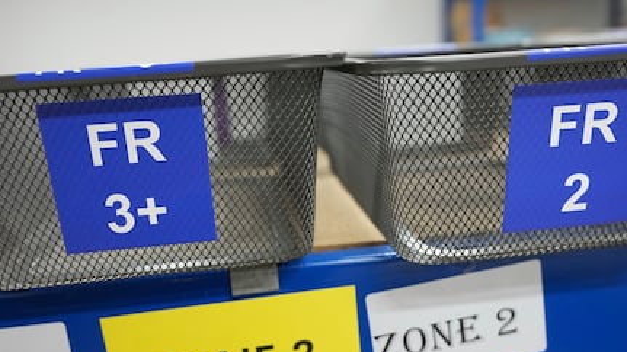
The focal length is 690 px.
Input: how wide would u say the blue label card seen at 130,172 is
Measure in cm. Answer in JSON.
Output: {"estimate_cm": 9.2}
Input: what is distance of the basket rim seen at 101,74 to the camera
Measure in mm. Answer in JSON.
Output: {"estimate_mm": 313}
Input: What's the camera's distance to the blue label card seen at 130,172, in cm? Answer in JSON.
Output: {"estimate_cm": 34.1}
